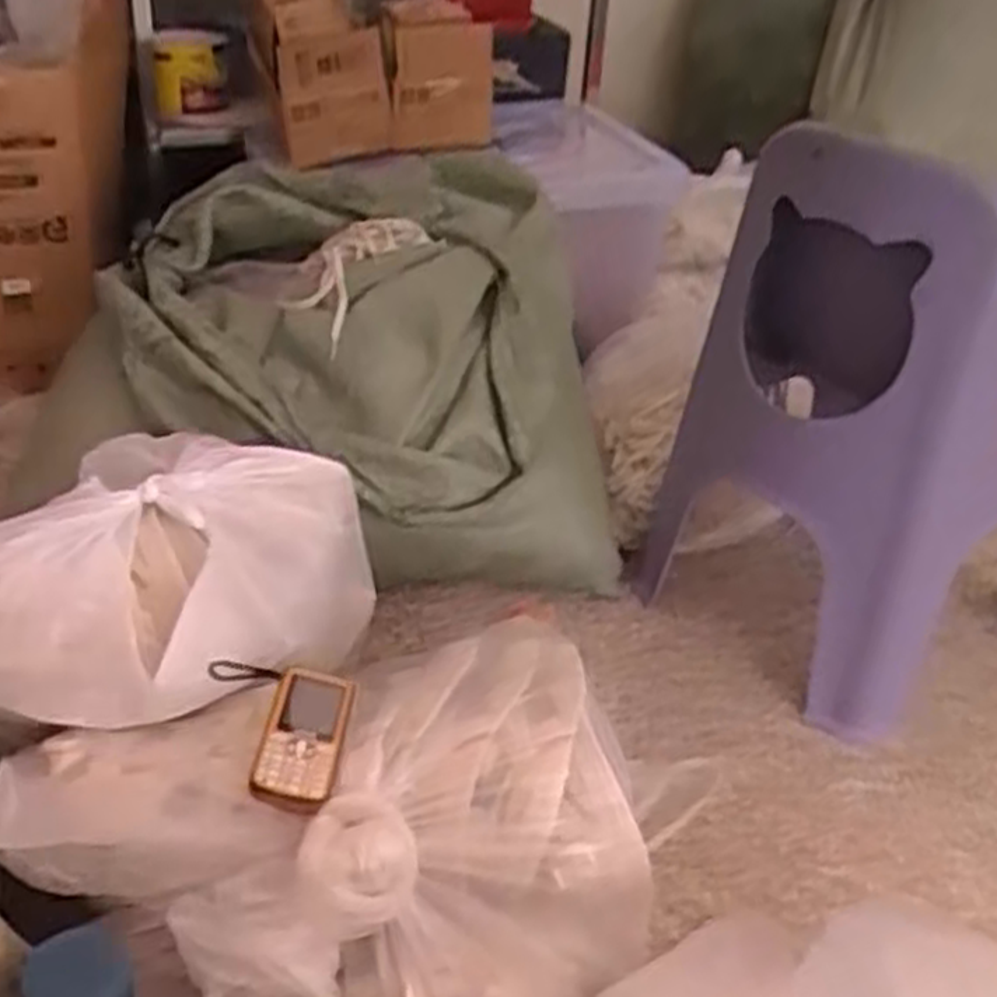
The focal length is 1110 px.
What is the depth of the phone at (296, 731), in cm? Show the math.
Edge pixels: (319, 672), (284, 808)
Actual span across the view ≈ 9.8 cm
Span in pixels = √((319 - 284)² + (808 - 672)²) = 140 px
Distance from the camera = focal length × actual span / span in pixels = 1110 × 9.8 / 140 = 77.7 cm
